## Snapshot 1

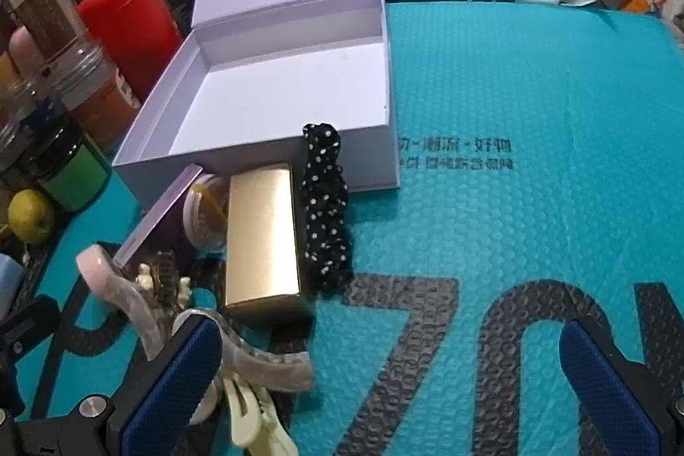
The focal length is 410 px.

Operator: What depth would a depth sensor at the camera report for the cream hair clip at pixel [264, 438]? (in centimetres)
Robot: 17.0 cm
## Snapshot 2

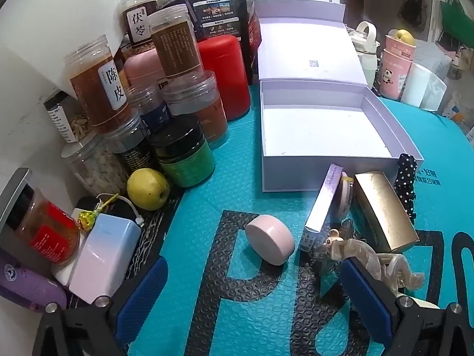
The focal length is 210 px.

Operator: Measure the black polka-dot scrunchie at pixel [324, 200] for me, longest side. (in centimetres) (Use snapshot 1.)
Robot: 10.5 cm
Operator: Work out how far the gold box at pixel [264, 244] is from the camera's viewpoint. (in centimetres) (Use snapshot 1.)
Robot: 23.4 cm
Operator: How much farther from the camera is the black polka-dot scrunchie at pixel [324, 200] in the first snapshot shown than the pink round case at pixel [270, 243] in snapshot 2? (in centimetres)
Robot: 6.4 cm
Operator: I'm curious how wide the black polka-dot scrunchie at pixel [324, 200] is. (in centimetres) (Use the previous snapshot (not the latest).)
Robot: 2.6 cm
